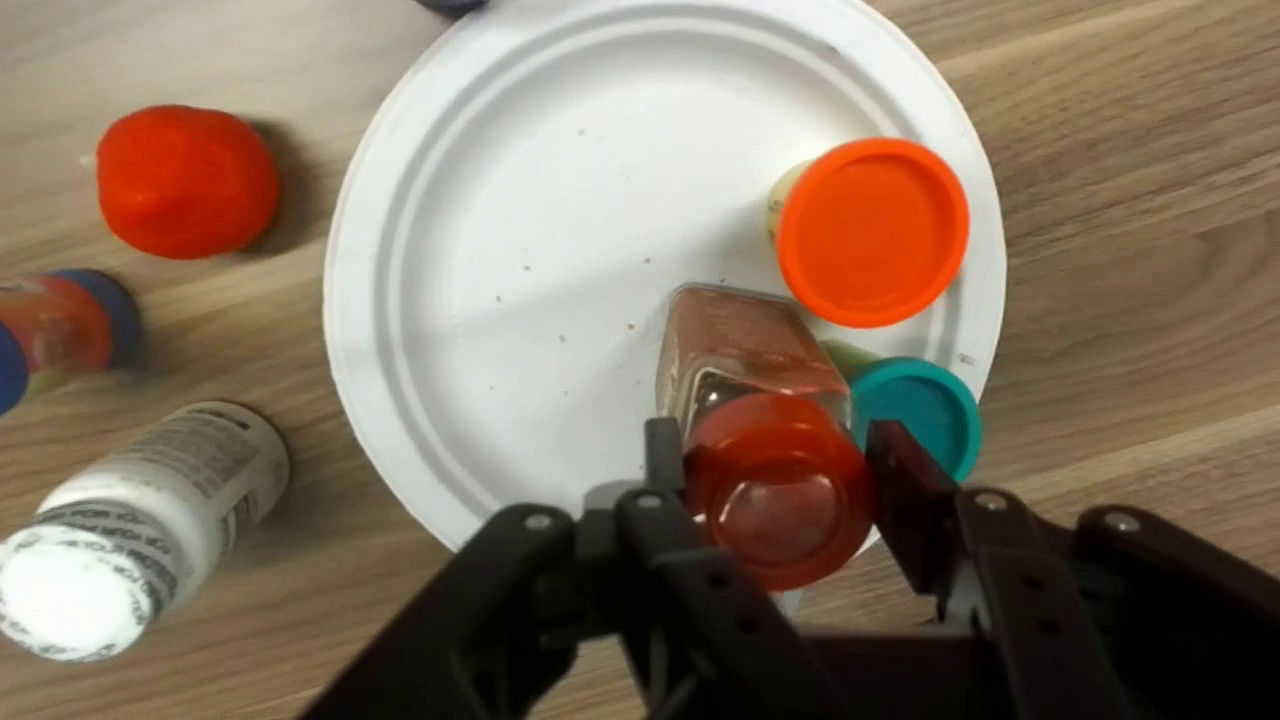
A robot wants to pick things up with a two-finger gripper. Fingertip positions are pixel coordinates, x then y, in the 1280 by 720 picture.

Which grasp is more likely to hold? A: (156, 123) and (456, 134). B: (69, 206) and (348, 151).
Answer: B

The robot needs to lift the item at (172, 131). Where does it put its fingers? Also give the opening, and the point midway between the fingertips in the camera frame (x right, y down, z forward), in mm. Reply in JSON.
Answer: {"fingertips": [[176, 63], [241, 286]], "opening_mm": 64, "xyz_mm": [-128, -54, 217]}

